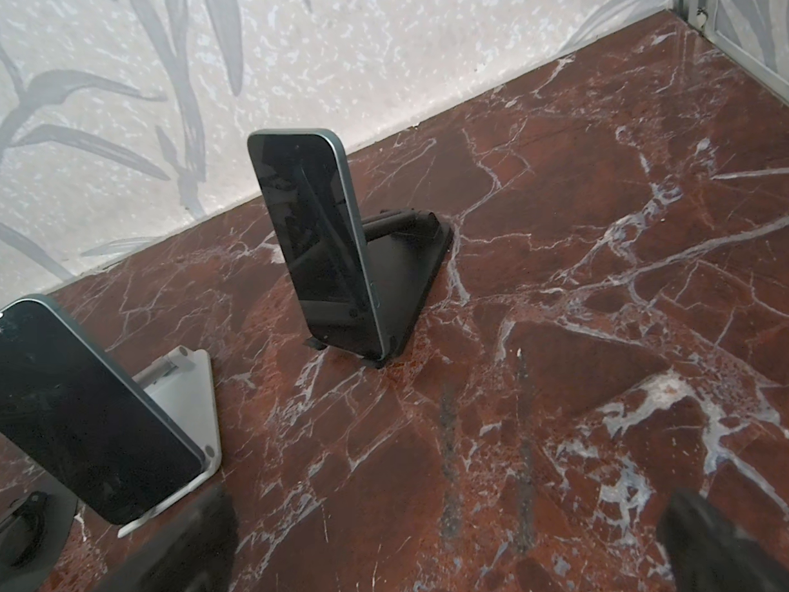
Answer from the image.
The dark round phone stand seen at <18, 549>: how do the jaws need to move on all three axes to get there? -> 32.1 centimetres left, 24.7 centimetres down, 14.4 centimetres forward.
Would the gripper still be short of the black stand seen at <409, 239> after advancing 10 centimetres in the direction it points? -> Yes.
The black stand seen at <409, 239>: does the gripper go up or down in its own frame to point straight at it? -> Down.
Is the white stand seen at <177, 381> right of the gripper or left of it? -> Left.
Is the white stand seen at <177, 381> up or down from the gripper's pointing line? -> Down.
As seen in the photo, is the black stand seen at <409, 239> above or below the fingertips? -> Above.
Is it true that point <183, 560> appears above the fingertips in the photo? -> No.
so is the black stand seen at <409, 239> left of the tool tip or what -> Yes.
